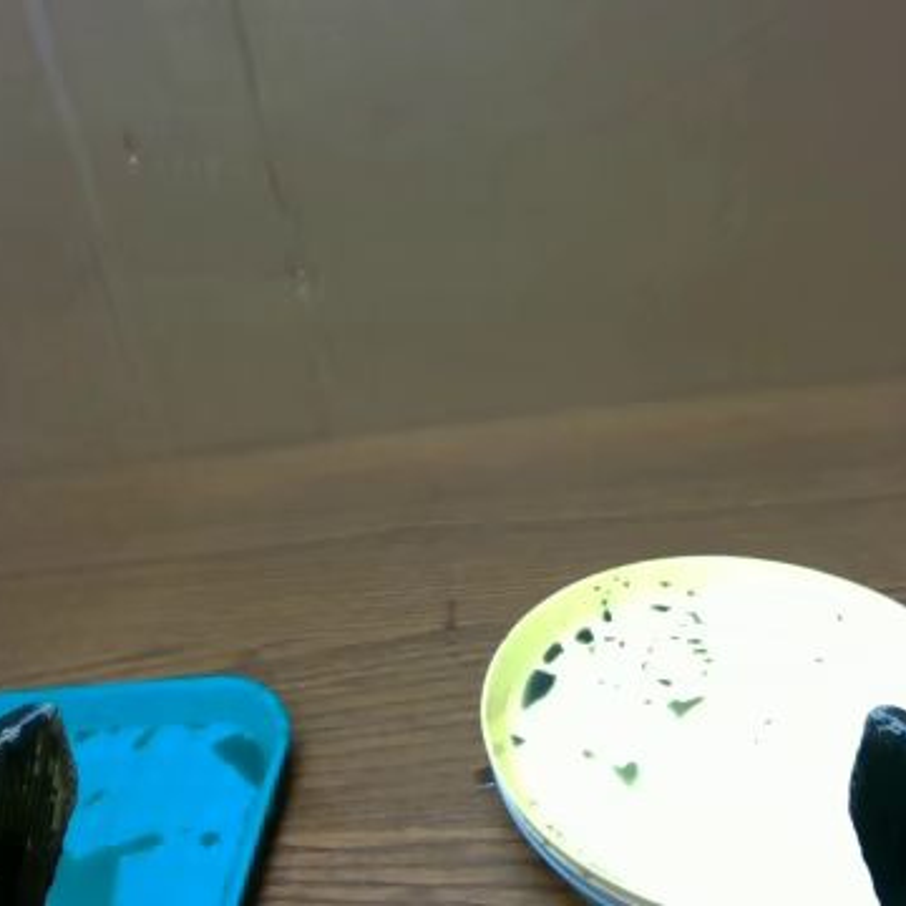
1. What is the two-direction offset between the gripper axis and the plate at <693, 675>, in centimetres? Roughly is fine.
10 centimetres to the right, 15 centimetres down
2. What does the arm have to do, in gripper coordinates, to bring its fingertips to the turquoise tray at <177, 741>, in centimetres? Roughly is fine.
13 centimetres to the left, 20 centimetres down, 20 centimetres forward
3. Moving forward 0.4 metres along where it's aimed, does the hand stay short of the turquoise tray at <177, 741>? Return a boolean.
False
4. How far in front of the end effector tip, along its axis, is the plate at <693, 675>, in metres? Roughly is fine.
0.20 metres
